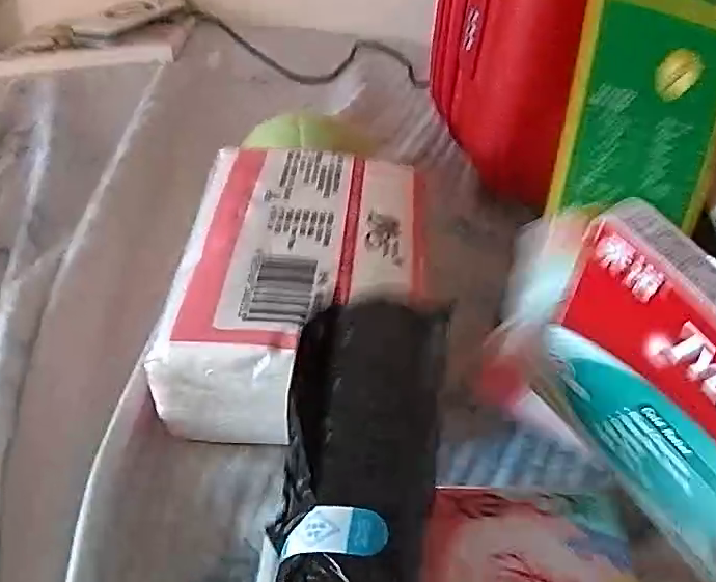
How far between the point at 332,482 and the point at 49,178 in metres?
0.276

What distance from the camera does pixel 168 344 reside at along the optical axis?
0.181 metres

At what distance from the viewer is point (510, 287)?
27.9cm

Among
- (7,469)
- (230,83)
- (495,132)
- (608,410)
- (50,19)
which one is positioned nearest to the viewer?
(608,410)

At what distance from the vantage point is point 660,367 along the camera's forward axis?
5.69 inches

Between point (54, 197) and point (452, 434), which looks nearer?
point (452, 434)

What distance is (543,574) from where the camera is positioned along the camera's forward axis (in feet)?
0.486

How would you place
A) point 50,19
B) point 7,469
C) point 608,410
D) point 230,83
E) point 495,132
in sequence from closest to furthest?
point 608,410 < point 7,469 < point 495,132 < point 230,83 < point 50,19

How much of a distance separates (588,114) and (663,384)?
0.116 meters

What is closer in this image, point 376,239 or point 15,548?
point 15,548

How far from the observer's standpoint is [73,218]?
29.4 centimetres

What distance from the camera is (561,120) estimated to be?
0.891 ft

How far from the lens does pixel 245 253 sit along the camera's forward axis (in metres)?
0.208

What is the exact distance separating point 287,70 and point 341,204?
0.264 m

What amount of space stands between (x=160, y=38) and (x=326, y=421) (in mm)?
428

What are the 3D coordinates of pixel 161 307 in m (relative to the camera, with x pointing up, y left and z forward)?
(-0.005, 0.079, 0.250)

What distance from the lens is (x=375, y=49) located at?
50.4cm

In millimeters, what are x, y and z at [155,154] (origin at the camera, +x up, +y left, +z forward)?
(81, 111, 342)

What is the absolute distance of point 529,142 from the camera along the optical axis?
283 mm

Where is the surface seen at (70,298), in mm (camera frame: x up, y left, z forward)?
(2, 119, 249)

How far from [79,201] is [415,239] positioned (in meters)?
0.182

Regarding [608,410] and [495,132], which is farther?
[495,132]

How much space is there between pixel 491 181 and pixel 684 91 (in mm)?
120
